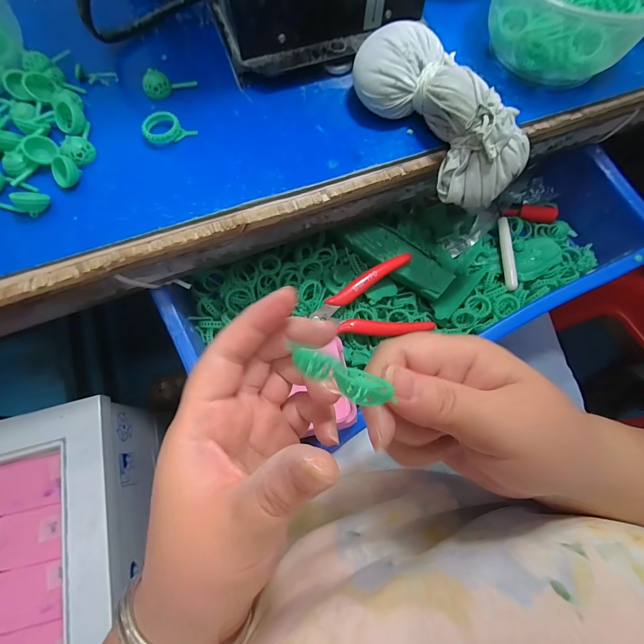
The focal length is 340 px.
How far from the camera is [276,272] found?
0.332 metres

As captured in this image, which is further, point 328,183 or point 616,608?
point 328,183

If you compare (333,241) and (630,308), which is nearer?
(333,241)

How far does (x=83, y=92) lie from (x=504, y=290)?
0.398m

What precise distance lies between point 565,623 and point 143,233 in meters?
0.278

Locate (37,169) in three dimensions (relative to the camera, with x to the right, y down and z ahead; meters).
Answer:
(-0.196, -0.105, 0.232)

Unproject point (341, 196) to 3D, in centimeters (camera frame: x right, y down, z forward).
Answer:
(1.4, -9.0, 24.2)

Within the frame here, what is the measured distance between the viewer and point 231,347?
5.71 inches

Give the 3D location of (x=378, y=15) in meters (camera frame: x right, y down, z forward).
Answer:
(0.043, -0.232, 0.256)

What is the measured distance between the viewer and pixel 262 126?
25.2 centimetres

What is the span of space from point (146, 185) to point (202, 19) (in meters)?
0.181

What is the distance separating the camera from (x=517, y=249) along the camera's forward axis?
1.158 ft

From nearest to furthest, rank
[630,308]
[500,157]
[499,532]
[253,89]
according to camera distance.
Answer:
1. [499,532]
2. [500,157]
3. [253,89]
4. [630,308]

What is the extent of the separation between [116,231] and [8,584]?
333mm

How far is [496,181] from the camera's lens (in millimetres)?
228

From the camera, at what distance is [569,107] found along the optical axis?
261 millimetres

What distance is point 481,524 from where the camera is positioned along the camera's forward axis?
181mm

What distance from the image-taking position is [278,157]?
24.2 cm

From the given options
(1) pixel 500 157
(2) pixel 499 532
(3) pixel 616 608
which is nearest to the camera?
(3) pixel 616 608

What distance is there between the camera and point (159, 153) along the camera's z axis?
0.803ft

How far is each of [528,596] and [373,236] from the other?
0.907 ft

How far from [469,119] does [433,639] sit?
0.266 meters

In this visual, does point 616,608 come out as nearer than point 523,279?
Yes
